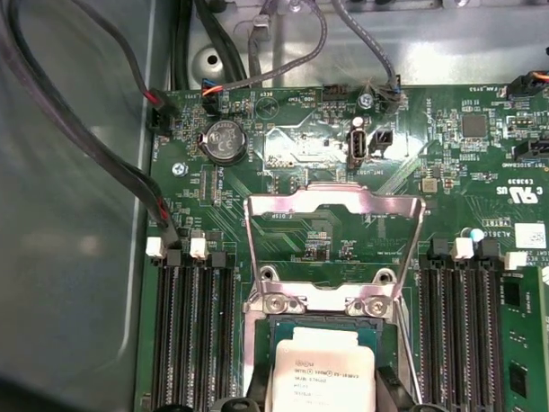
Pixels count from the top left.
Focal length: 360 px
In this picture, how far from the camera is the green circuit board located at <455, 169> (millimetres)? approximately 170 mm
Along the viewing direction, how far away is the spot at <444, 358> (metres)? approximately 0.155 m
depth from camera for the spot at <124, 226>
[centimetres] approximately 16.6 cm
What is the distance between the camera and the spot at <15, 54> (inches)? approximately 3.7 in
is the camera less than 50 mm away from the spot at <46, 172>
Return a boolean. false
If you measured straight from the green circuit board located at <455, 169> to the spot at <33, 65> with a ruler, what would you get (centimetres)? approximately 17.2 cm
